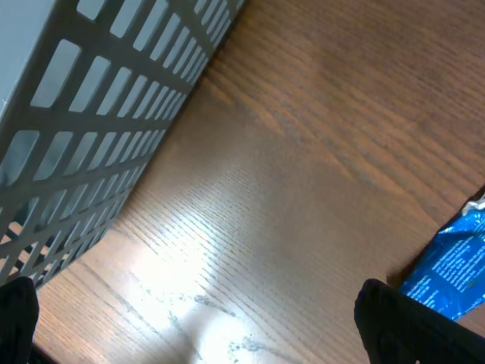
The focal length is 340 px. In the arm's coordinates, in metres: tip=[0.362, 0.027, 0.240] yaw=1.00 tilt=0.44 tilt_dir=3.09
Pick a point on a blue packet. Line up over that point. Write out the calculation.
Blue packet: pixel (471, 262)
Spot straight below the gripper: (250, 194)
Gap right in the picture ~ 0.184 m
Gap up in the picture ~ -0.047 m
Picture right, in the arm's axes = (cos(yaw), sin(yaw)) = (cos(1.00), sin(1.00)) = (0.540, 0.841)
Picture up, in the arm's axes = (-sin(yaw), cos(yaw)) = (-0.841, 0.540)
Move = gap right * picture right + gap up * picture up = 0.184 * (0.540, 0.841) + (-0.047) * (-0.841, 0.540) = (0.139, 0.129) m
New position = tip + move = (0.362, 0.027) + (0.139, 0.129) = (0.501, 0.156) m
Length of the move = sqrt(0.139**2 + 0.129**2) = 0.190 m
Lined up already (within 0.02 m)? 0.190 >= 0.02, so no
